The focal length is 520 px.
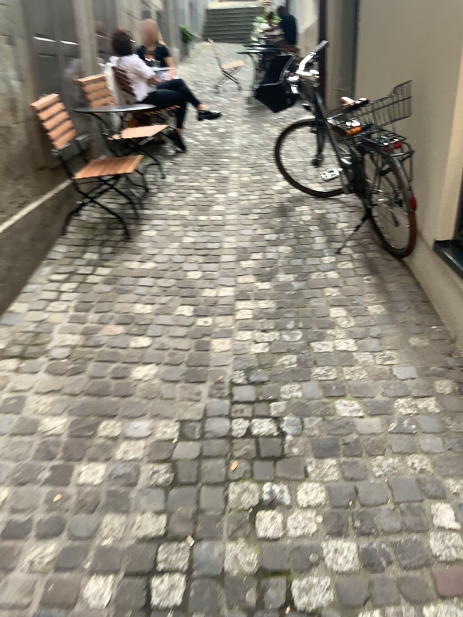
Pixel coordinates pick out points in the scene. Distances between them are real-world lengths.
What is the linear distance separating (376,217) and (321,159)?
0.87 meters

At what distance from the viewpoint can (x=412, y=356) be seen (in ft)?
7.45

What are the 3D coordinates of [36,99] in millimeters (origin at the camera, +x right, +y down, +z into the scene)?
(-1216, -1271, 3238)

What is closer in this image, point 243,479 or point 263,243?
point 243,479

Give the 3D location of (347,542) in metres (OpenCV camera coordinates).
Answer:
(0.34, 0.71, 1.52)

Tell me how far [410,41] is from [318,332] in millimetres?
1695

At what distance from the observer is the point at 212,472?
1.79 m

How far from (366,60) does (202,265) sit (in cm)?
214

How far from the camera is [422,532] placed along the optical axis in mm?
1528

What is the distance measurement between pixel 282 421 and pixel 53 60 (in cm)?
306

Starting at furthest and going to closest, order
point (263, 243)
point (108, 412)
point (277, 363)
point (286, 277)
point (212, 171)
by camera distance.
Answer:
point (212, 171) → point (263, 243) → point (286, 277) → point (277, 363) → point (108, 412)

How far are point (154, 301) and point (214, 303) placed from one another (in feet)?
1.09

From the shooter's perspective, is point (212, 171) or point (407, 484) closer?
point (407, 484)

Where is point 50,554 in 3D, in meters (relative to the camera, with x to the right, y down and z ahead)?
(-0.53, 0.74, 1.52)

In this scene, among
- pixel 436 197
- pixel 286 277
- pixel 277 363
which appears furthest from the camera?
pixel 286 277

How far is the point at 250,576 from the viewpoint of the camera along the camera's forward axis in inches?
57.4

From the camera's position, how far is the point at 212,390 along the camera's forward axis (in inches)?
85.7

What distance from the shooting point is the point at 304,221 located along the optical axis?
3756 millimetres

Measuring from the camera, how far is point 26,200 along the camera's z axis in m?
3.00

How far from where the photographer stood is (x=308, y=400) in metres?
2.08

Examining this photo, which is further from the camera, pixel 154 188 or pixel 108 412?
pixel 154 188

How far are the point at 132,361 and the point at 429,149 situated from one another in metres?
1.77

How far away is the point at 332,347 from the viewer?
7.81 ft
